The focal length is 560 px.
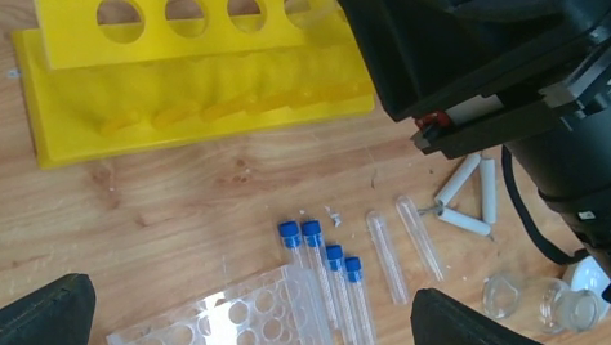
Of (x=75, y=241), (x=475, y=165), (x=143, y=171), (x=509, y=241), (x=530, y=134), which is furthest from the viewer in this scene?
(x=509, y=241)

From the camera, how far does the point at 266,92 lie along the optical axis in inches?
13.99

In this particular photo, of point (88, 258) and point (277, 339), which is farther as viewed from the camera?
point (277, 339)

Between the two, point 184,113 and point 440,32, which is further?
point 184,113

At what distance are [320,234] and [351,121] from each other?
8.9 cm

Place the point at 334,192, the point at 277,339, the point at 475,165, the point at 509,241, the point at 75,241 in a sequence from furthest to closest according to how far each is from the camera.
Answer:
the point at 509,241, the point at 475,165, the point at 334,192, the point at 277,339, the point at 75,241

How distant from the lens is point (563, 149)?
0.200 metres

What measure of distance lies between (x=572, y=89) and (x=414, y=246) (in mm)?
298

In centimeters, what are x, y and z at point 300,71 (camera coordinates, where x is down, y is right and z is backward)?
(-6.4, -0.4, -36.3)

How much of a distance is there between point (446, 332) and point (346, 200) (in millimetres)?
295

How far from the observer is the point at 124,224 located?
33.2 cm

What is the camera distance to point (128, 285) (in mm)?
331

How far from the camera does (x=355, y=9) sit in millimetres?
240

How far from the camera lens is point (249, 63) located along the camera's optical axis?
337 millimetres

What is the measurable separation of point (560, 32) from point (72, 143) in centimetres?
24.8

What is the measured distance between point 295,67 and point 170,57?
104mm

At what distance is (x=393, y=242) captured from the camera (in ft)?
1.441

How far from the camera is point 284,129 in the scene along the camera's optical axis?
0.392 metres

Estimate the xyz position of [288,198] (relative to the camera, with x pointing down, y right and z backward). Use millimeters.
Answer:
(19, -13, -392)

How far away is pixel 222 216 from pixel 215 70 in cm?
9.4

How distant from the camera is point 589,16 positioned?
159mm

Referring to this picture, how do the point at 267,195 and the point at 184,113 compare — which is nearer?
the point at 184,113

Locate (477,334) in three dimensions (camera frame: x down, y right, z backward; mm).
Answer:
(31, 33, -108)
